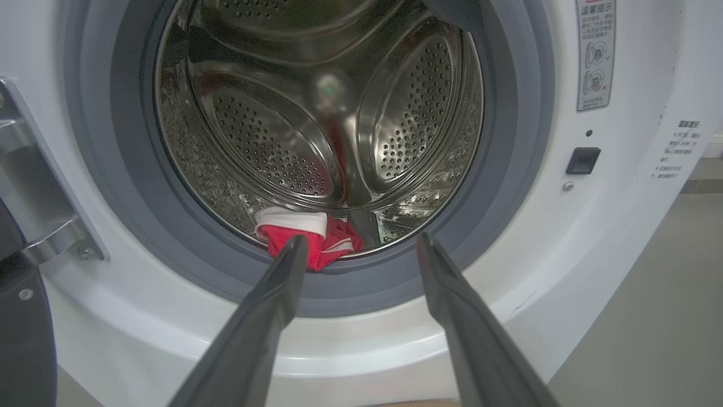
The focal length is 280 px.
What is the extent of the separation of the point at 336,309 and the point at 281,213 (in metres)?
0.122

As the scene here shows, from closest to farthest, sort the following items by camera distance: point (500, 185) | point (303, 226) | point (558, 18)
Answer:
point (558, 18)
point (500, 185)
point (303, 226)

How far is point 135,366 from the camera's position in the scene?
0.915 ft

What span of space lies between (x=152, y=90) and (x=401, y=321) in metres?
0.314

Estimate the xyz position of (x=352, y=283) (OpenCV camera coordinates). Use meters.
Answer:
(-0.006, 0.085, 0.286)

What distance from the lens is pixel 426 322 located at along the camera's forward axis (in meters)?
0.302

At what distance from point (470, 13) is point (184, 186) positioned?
274 millimetres

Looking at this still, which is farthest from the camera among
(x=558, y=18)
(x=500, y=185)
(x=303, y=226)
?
(x=303, y=226)

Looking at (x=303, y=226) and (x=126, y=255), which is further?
(x=303, y=226)

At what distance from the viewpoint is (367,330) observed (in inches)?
11.97

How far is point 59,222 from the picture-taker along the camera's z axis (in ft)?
0.627

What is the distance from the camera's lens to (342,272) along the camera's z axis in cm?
29.8

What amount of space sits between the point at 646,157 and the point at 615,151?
19mm

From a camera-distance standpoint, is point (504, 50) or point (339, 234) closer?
point (504, 50)

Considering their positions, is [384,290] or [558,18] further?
[384,290]

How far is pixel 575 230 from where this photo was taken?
0.239 meters

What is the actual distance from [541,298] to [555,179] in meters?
0.126

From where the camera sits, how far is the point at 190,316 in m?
0.265

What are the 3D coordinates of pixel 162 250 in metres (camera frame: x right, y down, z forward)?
(-0.157, 0.039, 0.219)

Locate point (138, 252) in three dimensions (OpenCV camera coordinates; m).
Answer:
(-0.179, 0.041, 0.221)

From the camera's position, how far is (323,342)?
1.008 feet

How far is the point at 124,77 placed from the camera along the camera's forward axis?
0.557ft

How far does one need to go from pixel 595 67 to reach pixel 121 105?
12.23 inches
